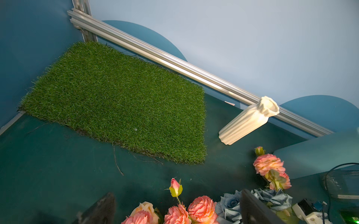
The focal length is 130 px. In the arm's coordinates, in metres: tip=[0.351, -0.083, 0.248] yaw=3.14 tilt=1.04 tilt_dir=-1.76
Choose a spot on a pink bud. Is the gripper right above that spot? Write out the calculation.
Pink bud: at (176, 187)
Spot straight below the gripper: (145, 199)
Gap right in the picture ≈ 0.054 m
Gap up in the picture ≈ 0.019 m
Picture right, in the arm's axes = (cos(yaw), sin(yaw)) = (cos(3.14), sin(3.14)) = (-1.000, 0.002)
Picture up, in the arm's axes = (-sin(yaw), cos(yaw)) = (-0.002, -1.000)
Move = gap right × picture right + gap up × picture up = 0.054 × (-1.000, 0.002) + 0.019 × (-0.002, -1.000) = (-0.054, -0.019) m
New position = tip + move = (0.351, -0.083) + (-0.054, -0.019) = (0.297, -0.102) m
Length of the move = √((-0.054)² + (-0.019)²) = 0.057 m
Lined up (within 0.02 m)? 0.057 ≥ 0.02, so no
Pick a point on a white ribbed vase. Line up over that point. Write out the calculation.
White ribbed vase: at (248, 120)
Spot straight below the gripper: (145, 199)
Gap right in the picture ≈ 0.220 m
Gap up in the picture ≈ 0.158 m
Picture right, in the arm's axes = (cos(yaw), sin(yaw)) = (cos(3.14), sin(3.14)) = (-1.000, 0.002)
Picture up, in the arm's axes = (-sin(yaw), cos(yaw)) = (-0.002, -1.000)
Move = gap right × picture right + gap up × picture up = 0.220 × (-1.000, 0.002) + 0.158 × (-0.002, -1.000) = (-0.220, -0.158) m
New position = tip + move = (0.351, -0.083) + (-0.220, -0.158) = (0.131, -0.241) m
Length of the move = √((-0.220)² + (-0.158)²) = 0.271 m
Lined up before the move (within 0.02 m)? 0.271 ≥ 0.02, so no
